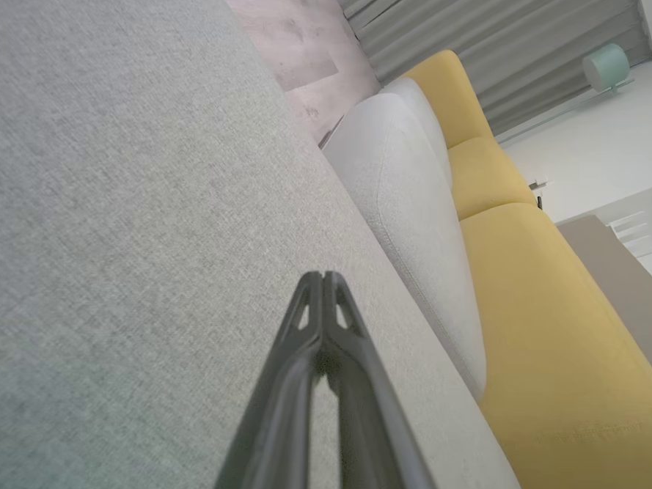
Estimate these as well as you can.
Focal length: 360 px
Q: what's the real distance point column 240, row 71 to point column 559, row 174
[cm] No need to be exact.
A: 244
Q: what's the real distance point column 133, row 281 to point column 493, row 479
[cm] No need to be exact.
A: 47
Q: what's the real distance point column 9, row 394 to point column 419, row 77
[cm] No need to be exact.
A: 296
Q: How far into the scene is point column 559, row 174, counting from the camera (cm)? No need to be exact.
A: 219
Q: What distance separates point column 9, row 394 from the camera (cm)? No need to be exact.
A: 9
